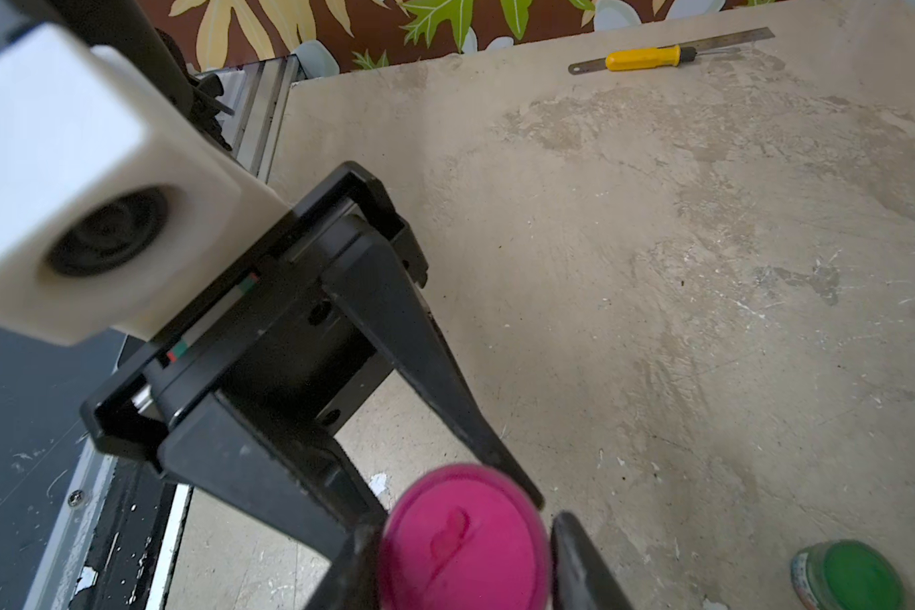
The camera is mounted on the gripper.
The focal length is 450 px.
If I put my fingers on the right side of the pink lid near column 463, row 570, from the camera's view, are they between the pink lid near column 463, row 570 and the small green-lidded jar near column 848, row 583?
yes
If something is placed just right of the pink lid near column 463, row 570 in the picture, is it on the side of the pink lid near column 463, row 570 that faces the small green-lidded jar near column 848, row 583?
yes
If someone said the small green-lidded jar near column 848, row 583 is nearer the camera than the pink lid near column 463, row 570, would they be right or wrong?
wrong
